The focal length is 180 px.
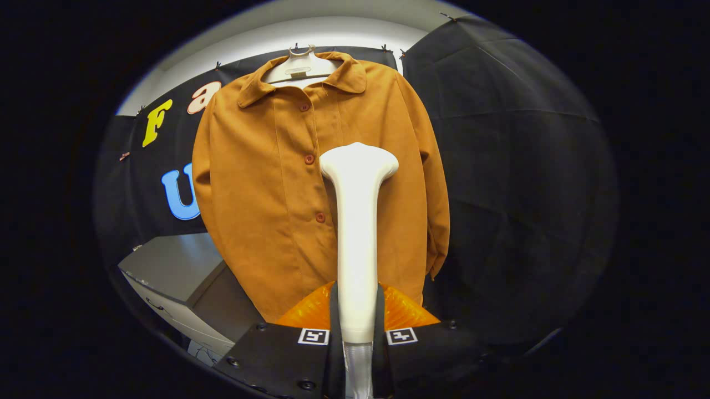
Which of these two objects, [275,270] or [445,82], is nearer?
[275,270]

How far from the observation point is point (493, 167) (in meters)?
0.48

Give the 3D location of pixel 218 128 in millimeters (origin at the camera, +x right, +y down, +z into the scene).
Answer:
(-246, -157, 217)

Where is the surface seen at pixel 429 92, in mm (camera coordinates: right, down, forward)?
(361, -672, 697)

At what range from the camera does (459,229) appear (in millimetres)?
673

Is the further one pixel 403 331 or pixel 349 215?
pixel 349 215

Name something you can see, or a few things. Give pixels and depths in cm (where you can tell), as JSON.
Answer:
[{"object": "orange-brown shirt", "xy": [265, 188], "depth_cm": 25.1}, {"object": "white hanger", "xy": [299, 66]}, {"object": "grey counter", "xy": [166, 265]}, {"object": "white garment steamer", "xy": [358, 221], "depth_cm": 13.3}]

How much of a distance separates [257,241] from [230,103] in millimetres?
295

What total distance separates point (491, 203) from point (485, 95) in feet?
1.50

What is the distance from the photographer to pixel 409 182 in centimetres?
28.3

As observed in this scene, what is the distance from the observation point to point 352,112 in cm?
25.6

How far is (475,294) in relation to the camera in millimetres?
557

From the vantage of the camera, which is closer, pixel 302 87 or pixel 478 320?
pixel 302 87

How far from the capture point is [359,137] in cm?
26.3

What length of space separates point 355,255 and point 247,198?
0.22m

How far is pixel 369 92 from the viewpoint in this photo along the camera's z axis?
25.5 centimetres

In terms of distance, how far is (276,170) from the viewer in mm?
250

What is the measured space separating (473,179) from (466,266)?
0.41 meters
